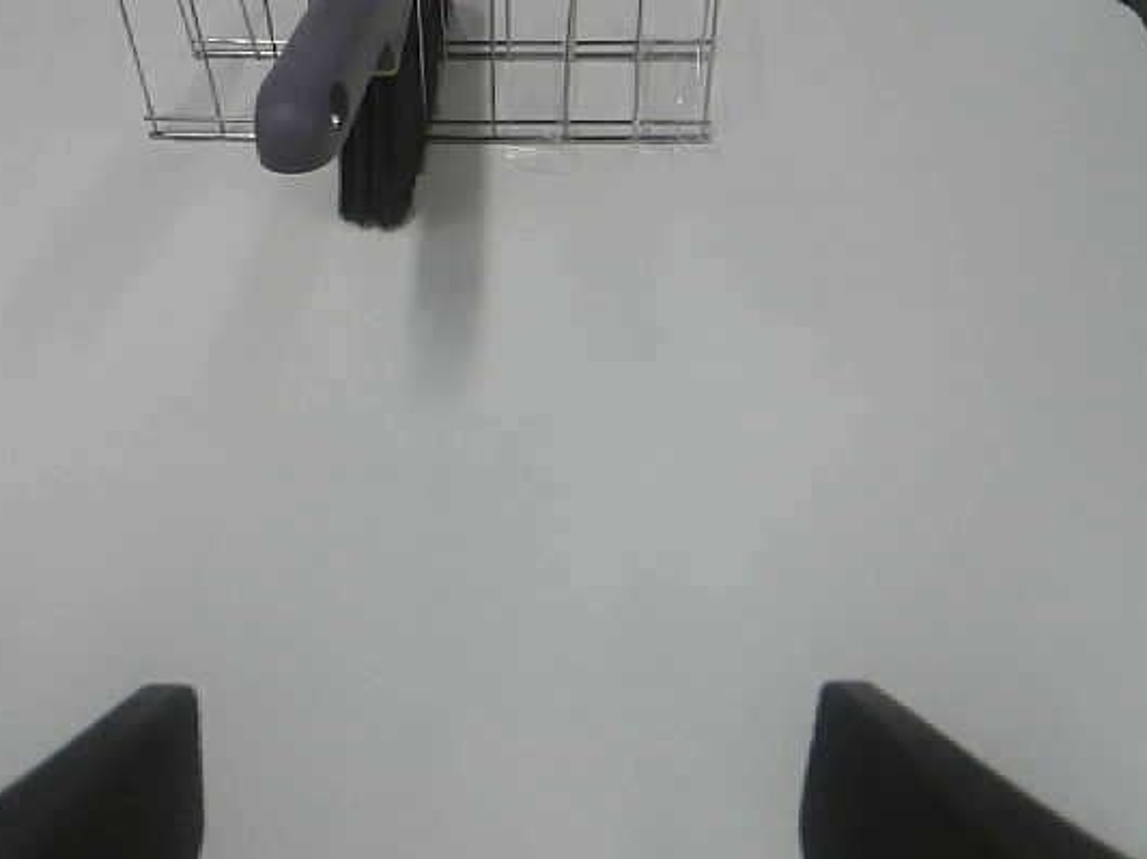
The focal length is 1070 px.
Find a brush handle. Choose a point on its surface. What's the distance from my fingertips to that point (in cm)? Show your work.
Where the fingertips would meet: pixel (504, 759), depth ≈ 12.0 cm
Brush handle: pixel (345, 41), depth ≈ 38.7 cm
Forward = object depth - fingertip depth = 38.7 - 12.0 = 26.7 cm
Right of the fingertips ≈ -5.6 cm
Down from the fingertips ≈ -18.8 cm
Distance = √(forward² + right² + down²) = √(26.7² + (-5.6)² + (-18.8)²) = 33.1 cm
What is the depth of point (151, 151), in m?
0.571
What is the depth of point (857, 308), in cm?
48.7
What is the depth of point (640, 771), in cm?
35.7
